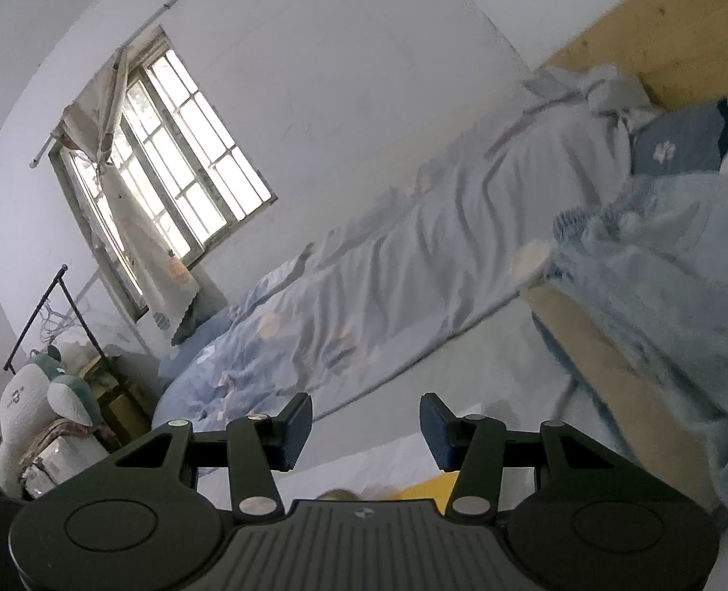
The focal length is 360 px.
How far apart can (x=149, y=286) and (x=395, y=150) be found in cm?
112.7

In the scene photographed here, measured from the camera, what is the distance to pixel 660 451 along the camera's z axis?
0.164m

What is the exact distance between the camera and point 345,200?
131.0 centimetres

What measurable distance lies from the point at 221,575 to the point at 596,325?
332 mm

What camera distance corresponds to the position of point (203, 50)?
1208mm

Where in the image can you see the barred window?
(169, 176)

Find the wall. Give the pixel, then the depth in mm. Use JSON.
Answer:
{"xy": [364, 84], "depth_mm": 1216}

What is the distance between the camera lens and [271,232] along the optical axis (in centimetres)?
137.2

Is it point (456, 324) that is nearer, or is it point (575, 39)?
point (456, 324)

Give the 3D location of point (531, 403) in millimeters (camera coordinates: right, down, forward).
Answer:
(174, 110, 336)

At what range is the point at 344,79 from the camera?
121.6cm

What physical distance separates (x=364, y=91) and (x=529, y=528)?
1.432m

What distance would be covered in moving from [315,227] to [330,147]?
31.2 centimetres

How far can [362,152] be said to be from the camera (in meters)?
1.273

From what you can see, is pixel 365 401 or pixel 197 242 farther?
pixel 197 242

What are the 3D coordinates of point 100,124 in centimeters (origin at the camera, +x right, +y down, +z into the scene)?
(-124.3, -83.4, 123.7)

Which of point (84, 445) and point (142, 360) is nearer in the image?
point (84, 445)

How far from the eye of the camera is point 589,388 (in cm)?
26.9

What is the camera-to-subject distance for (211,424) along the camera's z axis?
0.871 m

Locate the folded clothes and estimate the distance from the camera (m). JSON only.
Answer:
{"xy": [654, 287], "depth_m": 0.214}
